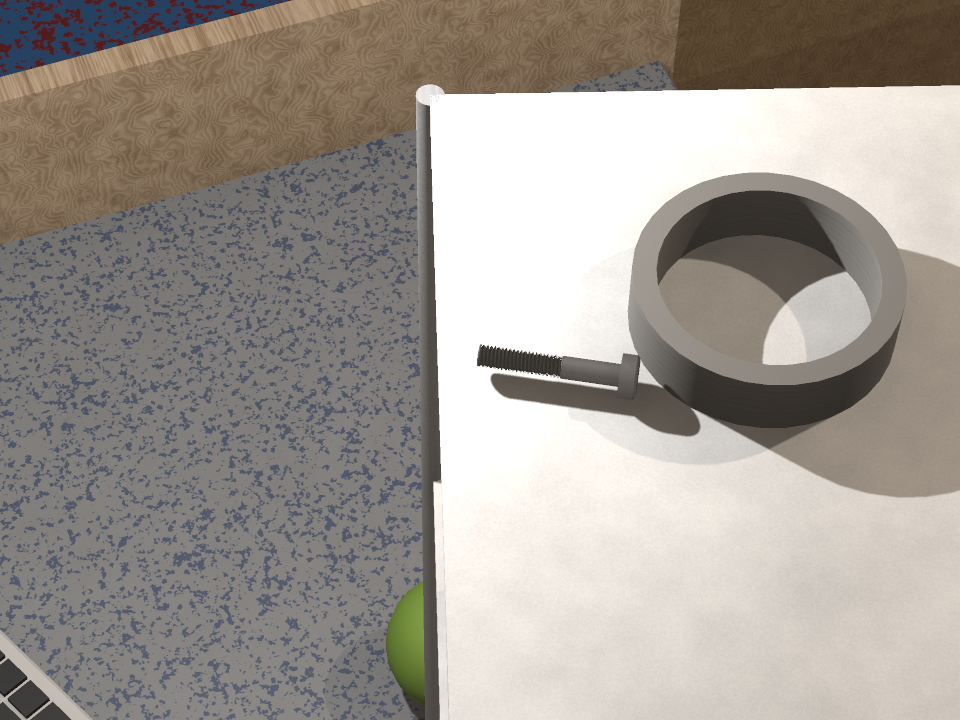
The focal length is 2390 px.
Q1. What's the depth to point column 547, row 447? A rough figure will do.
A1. Approximately 79 centimeters.

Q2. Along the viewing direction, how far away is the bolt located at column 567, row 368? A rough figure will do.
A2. Approximately 80 centimeters.

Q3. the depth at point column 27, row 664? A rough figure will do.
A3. Approximately 131 centimeters.

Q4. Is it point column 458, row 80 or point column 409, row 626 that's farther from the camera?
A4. Point column 458, row 80.

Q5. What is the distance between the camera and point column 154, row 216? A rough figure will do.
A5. Approximately 152 centimeters.

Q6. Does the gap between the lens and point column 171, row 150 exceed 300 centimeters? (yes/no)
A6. No.

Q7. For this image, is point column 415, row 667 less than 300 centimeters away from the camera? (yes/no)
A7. Yes.

